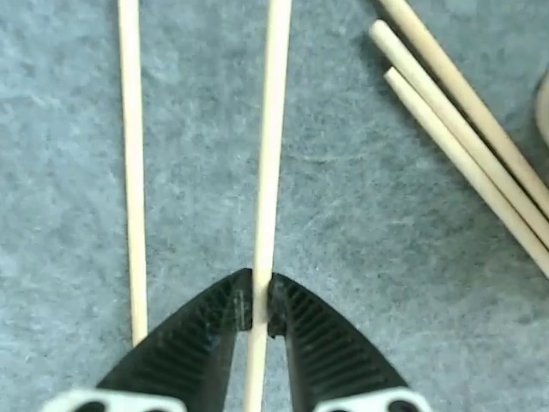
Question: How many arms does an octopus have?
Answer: An octopus has eight arms.

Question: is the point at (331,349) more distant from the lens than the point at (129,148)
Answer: no

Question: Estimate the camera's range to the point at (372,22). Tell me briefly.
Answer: Measured from the camera, the point at (372,22) is 12.6 cm away.

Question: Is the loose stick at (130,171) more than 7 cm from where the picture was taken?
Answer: yes

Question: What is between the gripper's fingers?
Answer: A thin pale stick is between the gripper's fingers.

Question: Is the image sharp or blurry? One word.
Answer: Blurry

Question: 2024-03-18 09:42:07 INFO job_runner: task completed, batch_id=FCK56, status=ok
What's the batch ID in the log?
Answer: The batch ID is FCK56.

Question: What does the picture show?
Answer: A black gripper is positioned around a thin pale wooden stick, with several similar sticks lying on a mottled grey surface.

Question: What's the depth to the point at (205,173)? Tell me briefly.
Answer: The depth of the point at (205,173) is 14.0 cm.

